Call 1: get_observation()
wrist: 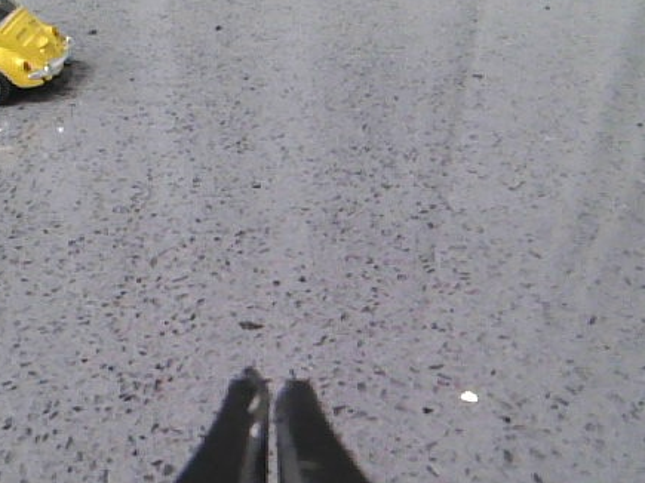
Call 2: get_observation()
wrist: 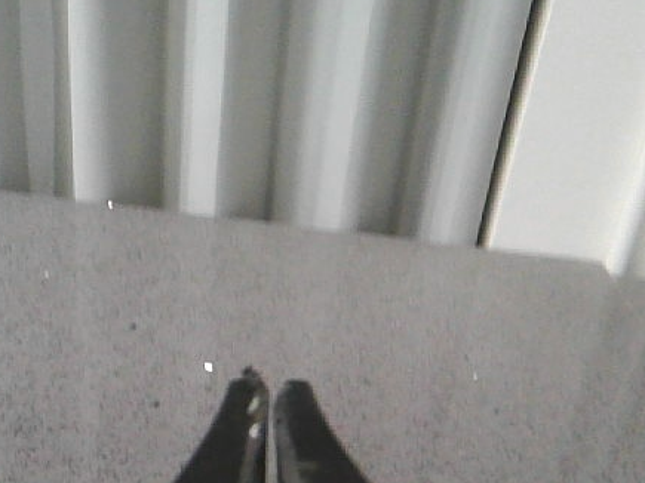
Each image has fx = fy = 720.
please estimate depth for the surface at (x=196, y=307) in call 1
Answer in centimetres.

About 19.5 cm.

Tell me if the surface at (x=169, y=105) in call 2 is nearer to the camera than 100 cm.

Yes.

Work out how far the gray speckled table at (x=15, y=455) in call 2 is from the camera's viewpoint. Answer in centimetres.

About 40.9 cm.

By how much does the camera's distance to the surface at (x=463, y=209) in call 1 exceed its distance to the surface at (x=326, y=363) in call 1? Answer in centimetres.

About 5.6 cm.

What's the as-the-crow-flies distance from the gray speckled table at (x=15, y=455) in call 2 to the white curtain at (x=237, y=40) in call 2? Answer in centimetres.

About 40.6 cm.

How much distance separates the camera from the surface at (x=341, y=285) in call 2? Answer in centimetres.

About 63.6 cm.

